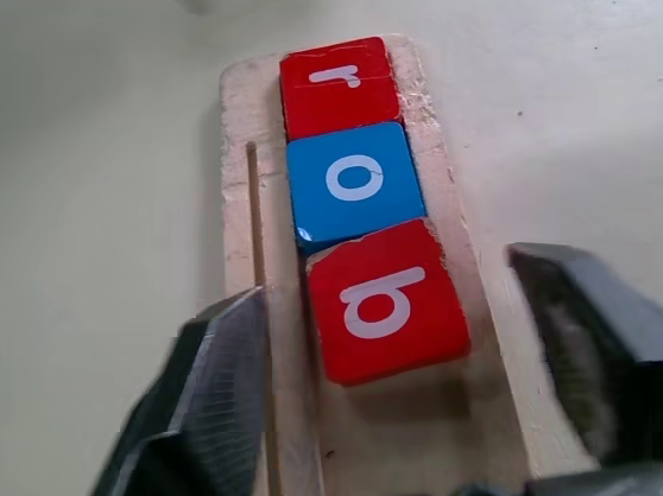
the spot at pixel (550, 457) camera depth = 98mm
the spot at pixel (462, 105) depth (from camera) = 138mm
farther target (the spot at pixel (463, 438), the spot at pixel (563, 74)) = The spot at pixel (563, 74)
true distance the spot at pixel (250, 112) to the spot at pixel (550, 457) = 115mm
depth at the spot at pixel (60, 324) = 119mm
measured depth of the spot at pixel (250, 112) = 134mm
